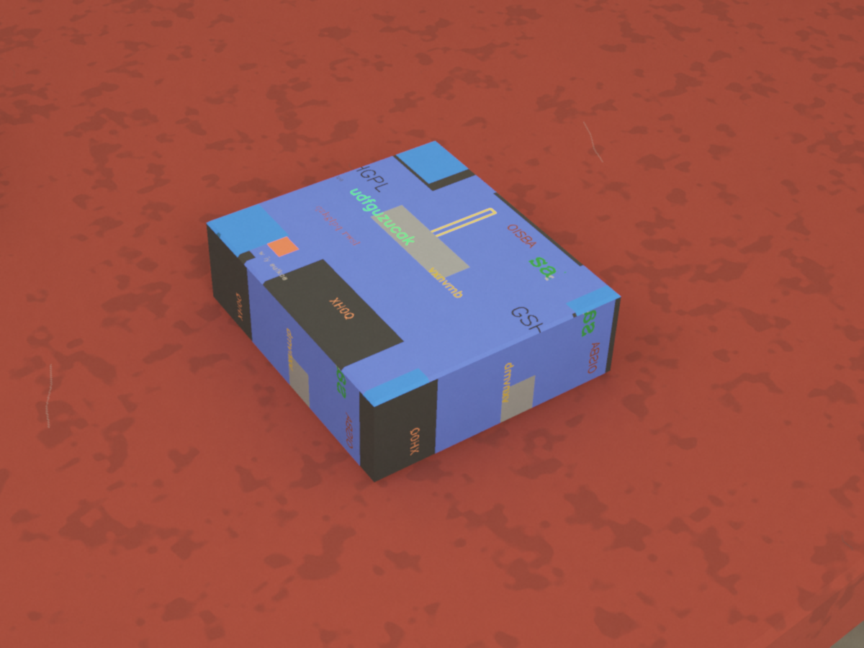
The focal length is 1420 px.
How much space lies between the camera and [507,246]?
37.7 cm

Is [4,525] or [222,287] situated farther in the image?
[222,287]

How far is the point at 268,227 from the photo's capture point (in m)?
0.381

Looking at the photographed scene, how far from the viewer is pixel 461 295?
0.361m

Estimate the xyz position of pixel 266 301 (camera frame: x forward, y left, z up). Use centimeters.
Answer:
(36.6, 4.2, 0.6)

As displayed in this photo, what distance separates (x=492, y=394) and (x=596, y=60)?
0.628 feet

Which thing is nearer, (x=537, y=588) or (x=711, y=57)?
(x=537, y=588)

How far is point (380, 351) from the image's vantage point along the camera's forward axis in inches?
13.57

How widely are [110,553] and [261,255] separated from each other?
8.8 cm

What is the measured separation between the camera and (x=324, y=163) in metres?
0.452

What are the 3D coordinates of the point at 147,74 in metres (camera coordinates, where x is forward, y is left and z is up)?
(0.490, 0.098, 0.086)

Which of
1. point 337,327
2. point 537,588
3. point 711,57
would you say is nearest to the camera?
point 537,588

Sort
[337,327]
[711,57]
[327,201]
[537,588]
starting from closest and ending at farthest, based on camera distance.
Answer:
[537,588]
[337,327]
[327,201]
[711,57]

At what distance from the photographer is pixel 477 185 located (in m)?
0.398

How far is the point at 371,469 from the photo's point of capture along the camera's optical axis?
34.7 centimetres

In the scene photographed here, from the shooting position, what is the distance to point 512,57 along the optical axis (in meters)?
0.505

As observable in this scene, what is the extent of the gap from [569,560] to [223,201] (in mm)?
168

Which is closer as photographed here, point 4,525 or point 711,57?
point 4,525

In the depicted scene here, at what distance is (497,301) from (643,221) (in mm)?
91

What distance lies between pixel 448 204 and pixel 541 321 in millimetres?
53

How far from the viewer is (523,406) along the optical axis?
0.367m

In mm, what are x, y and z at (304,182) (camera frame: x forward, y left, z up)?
(444, 40, 44)

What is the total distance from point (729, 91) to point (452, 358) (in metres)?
0.198
